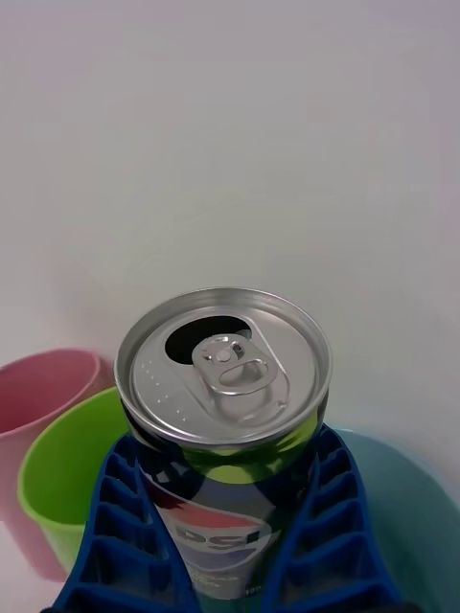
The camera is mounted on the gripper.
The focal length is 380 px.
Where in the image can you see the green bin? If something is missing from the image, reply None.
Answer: x=57, y=479
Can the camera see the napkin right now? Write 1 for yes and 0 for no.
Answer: 0
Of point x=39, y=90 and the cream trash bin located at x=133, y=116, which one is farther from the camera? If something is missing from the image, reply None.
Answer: None
